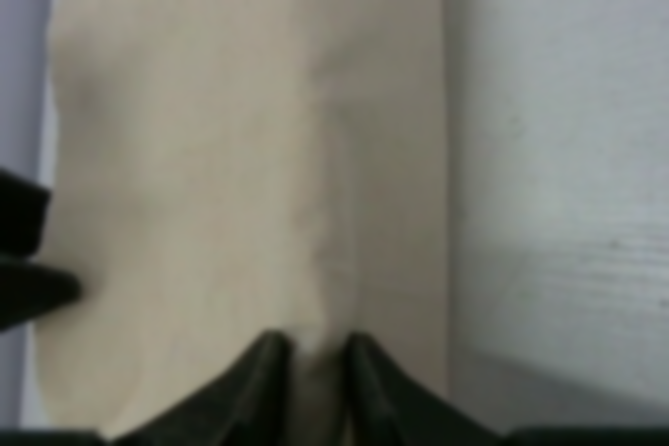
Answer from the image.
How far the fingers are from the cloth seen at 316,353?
16 mm
